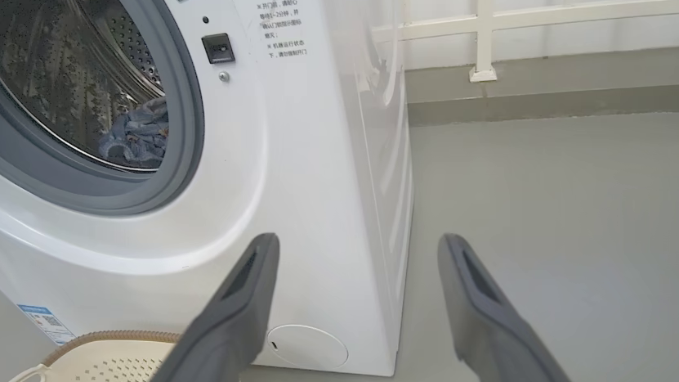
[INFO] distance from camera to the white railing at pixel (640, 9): 89.7 centimetres.
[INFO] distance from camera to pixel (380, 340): 45.6 centimetres.
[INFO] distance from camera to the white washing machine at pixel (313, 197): 34.6 centimetres.
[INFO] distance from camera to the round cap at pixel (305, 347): 49.6 centimetres.
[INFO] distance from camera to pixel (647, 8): 89.4 centimetres.
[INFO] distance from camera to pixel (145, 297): 49.8 centimetres.
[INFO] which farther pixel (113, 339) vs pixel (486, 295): Pixel (113, 339).
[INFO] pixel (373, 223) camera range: 38.9 centimetres.
